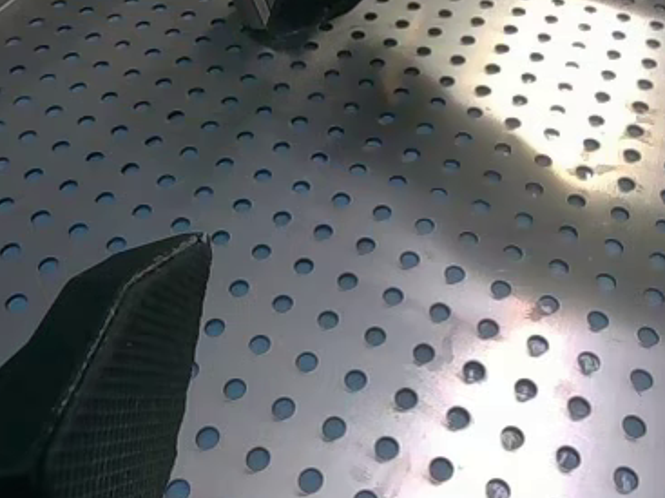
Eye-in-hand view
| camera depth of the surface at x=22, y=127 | 26 cm |
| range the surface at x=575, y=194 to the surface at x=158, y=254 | 18 cm |
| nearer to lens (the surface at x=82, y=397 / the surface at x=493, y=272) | The surface at x=82, y=397 |
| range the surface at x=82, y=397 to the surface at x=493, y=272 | 17 cm |
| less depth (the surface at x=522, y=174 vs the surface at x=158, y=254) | The surface at x=158, y=254 |
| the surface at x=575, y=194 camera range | 24 cm |
